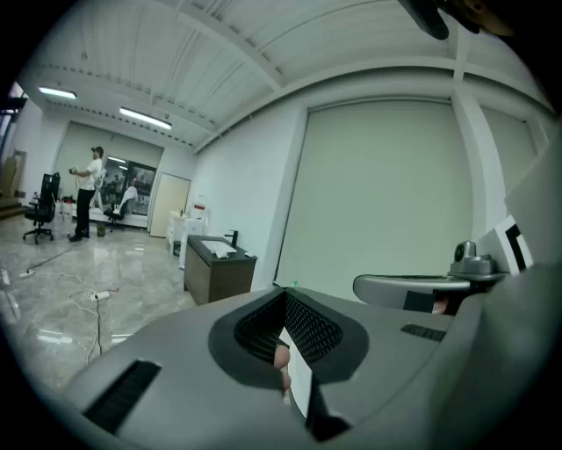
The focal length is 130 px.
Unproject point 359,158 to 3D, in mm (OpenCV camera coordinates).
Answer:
(633, -537, 940)

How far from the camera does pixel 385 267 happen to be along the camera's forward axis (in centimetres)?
76.1

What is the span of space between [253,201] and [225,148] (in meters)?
1.56

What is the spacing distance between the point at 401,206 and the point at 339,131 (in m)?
0.88

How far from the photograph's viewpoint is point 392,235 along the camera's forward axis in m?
0.76

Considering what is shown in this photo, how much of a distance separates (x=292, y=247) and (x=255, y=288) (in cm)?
54.9

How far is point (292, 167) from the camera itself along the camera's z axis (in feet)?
4.13

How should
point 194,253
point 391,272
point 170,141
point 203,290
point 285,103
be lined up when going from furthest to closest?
point 170,141
point 285,103
point 194,253
point 203,290
point 391,272

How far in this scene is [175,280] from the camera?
1.43 m

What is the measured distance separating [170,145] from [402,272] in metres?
5.27

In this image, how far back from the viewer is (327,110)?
115.8 cm

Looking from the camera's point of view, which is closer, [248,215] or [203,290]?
[203,290]

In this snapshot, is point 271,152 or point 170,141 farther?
point 170,141

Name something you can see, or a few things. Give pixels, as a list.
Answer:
- office chair (39,221)
- person (89,189)

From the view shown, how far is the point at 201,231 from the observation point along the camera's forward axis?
206.0 cm

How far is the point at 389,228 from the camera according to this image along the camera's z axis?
778 mm

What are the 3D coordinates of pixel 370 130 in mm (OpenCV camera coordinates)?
(757, -809, 884)

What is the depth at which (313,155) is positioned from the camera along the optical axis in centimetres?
121.2
